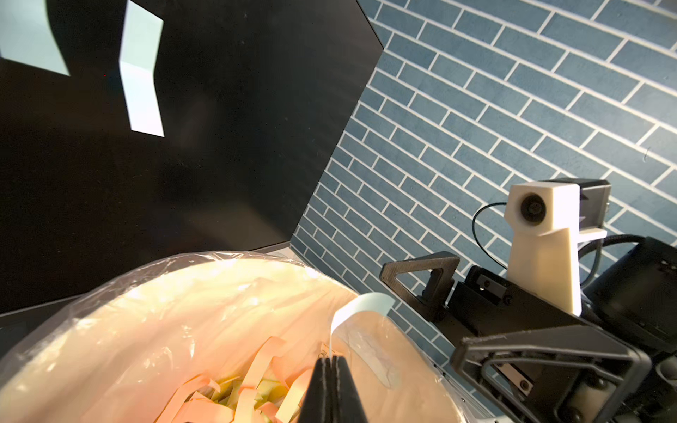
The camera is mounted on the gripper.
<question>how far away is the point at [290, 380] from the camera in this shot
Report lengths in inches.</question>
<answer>11.0 inches</answer>
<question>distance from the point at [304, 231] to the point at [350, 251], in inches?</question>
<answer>7.0 inches</answer>
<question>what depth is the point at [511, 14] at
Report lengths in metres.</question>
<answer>0.468 metres</answer>
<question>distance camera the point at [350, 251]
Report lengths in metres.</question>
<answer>0.740 metres</answer>
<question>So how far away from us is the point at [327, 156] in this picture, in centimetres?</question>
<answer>39.7 centimetres</answer>
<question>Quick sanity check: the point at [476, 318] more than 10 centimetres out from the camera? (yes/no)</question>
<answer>yes</answer>
